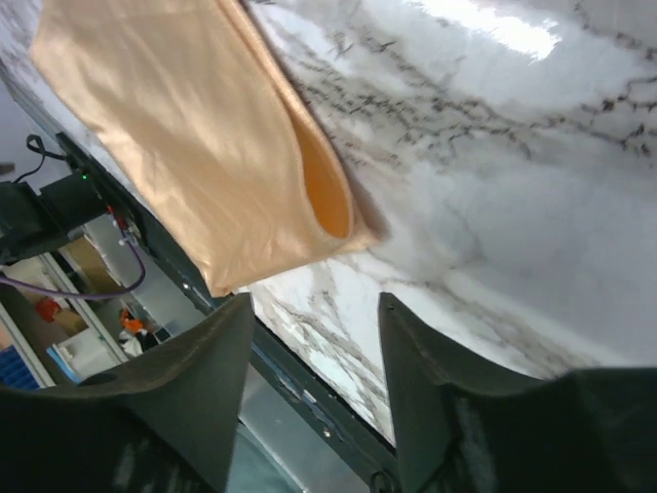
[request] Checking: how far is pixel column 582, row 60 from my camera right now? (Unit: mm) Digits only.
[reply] 90
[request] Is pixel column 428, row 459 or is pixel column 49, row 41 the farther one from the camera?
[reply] pixel column 49, row 41
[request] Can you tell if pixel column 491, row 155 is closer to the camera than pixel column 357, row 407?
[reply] yes
